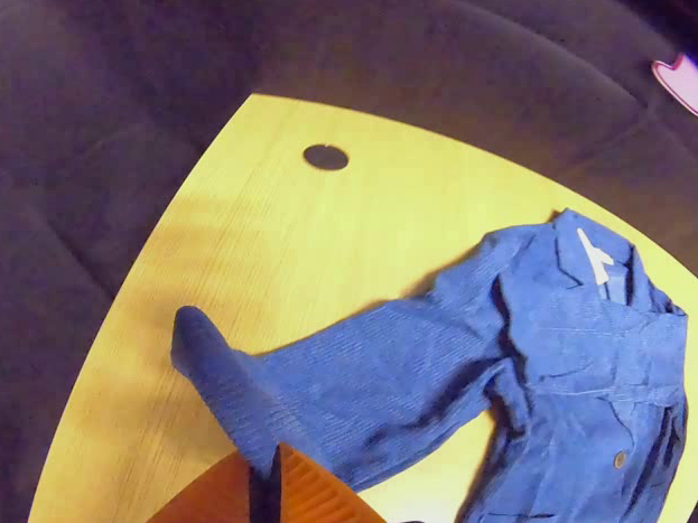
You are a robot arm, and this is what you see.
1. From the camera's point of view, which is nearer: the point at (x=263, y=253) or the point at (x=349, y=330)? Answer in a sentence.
Of the point at (x=263, y=253) and the point at (x=349, y=330), nearest the camera position is the point at (x=349, y=330).
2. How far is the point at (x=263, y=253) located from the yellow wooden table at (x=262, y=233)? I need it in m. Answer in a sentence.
A straight line from the point at (x=263, y=253) to the yellow wooden table at (x=262, y=233) would be 0.027 m long.
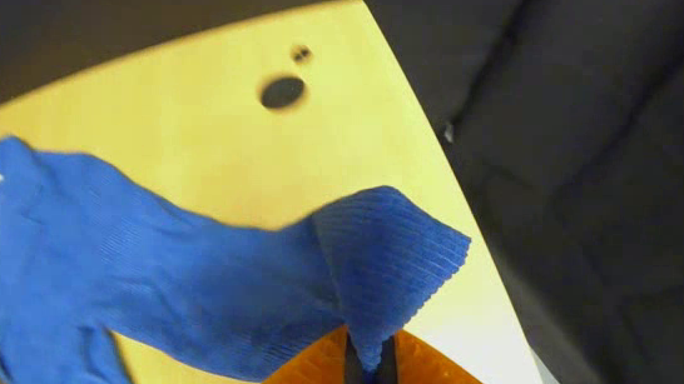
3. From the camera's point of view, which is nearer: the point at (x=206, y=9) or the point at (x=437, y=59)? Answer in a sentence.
Of the point at (x=206, y=9) and the point at (x=437, y=59), nearest the camera position is the point at (x=206, y=9).
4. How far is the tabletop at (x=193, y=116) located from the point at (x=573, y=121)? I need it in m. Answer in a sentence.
A straight line from the tabletop at (x=193, y=116) to the point at (x=573, y=121) would be 0.603 m long.
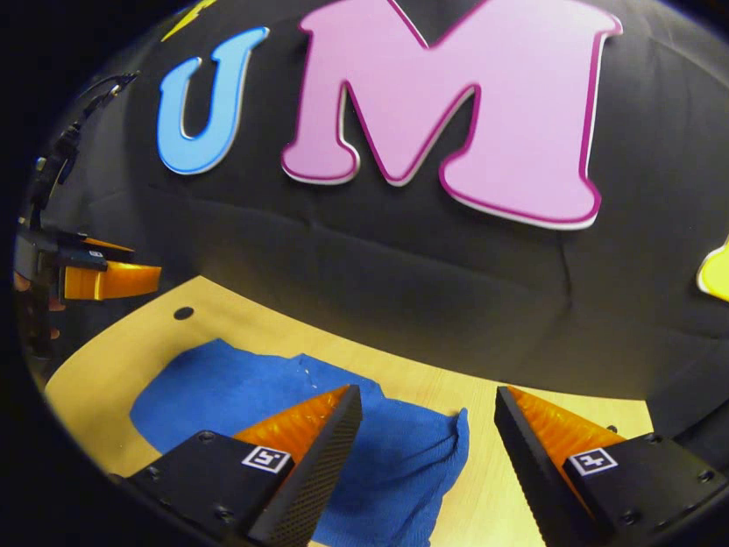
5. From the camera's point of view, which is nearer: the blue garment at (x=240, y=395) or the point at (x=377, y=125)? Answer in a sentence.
Of the blue garment at (x=240, y=395) and the point at (x=377, y=125), nearest the camera position is the point at (x=377, y=125).
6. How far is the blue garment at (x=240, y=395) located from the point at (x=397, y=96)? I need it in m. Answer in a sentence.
A straight line from the blue garment at (x=240, y=395) to the point at (x=397, y=96) would be 0.474 m long.
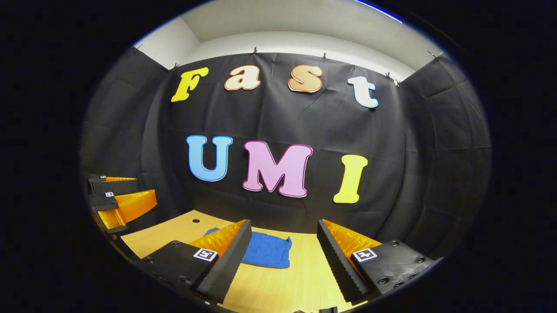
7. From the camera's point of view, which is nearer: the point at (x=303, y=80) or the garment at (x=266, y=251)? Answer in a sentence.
Of the point at (x=303, y=80) and the garment at (x=266, y=251), nearest the camera position is the garment at (x=266, y=251).
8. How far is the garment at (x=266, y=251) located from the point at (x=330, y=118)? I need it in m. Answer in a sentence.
A straight line from the garment at (x=266, y=251) to the point at (x=330, y=118) would be 0.840 m long.
